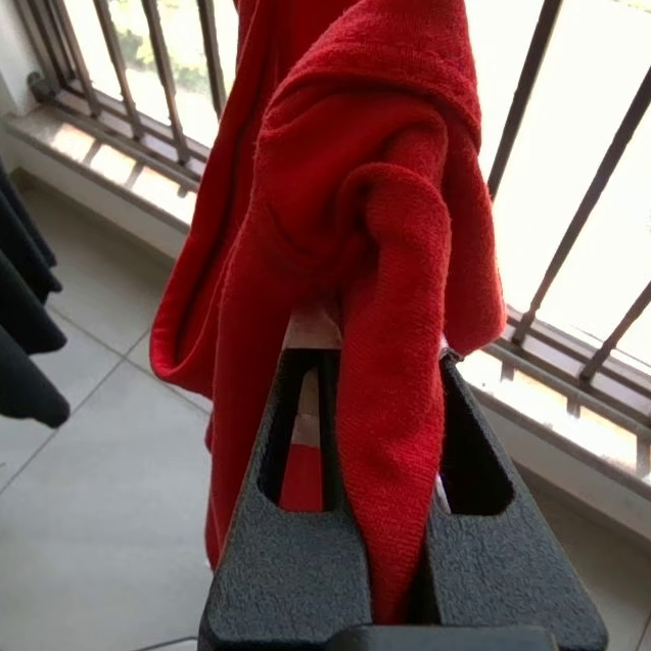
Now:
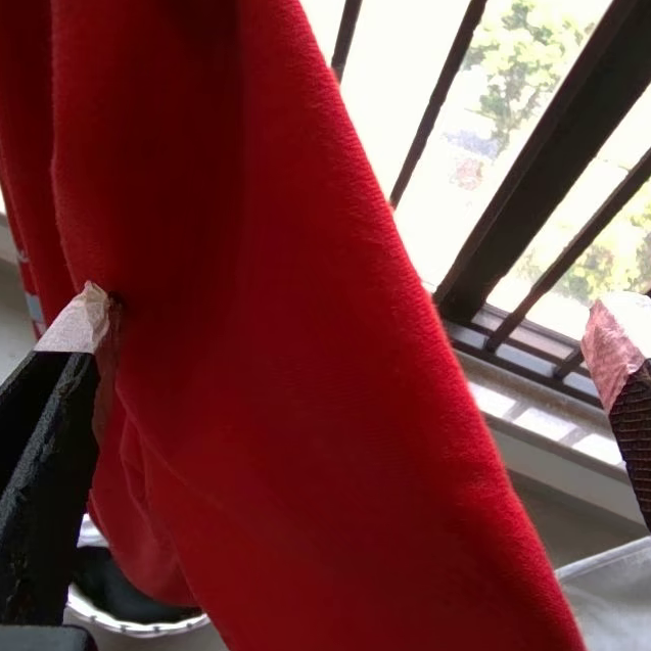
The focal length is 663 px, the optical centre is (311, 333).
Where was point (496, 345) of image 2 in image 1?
out of view
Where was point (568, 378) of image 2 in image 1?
out of view
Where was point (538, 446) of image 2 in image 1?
out of view
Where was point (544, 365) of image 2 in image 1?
out of view
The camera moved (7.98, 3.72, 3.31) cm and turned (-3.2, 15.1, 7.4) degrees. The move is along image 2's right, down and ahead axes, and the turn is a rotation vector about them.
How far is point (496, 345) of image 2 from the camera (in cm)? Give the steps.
Match in image 1: out of view, so can't triangulate
Depth by eye ≈ 109.8 cm
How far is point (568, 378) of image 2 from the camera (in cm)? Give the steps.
Match in image 1: out of view, so can't triangulate
Depth by eye ≈ 112.1 cm
